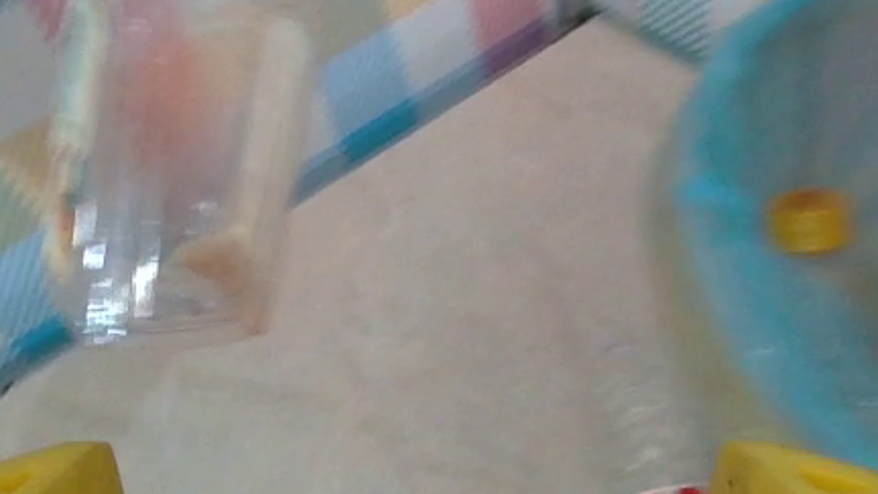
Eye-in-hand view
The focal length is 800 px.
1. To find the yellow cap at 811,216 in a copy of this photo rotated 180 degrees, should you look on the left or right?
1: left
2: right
1
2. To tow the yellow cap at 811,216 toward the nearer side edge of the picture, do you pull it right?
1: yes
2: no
1
